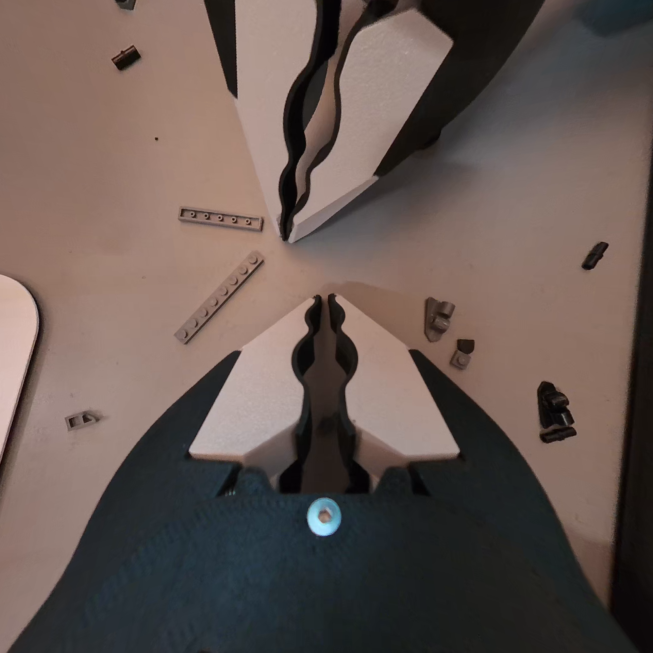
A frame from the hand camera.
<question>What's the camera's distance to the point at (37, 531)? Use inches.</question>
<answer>5.7 inches.</answer>
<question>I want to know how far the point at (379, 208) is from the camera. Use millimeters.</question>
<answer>159 millimeters.</answer>
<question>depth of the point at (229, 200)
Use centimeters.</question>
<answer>16.0 centimeters.</answer>
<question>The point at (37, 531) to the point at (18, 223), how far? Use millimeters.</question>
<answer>171 millimeters.</answer>
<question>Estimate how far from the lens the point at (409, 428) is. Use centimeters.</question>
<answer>6.9 centimeters.</answer>
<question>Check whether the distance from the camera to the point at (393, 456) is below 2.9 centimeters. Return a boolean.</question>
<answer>False</answer>
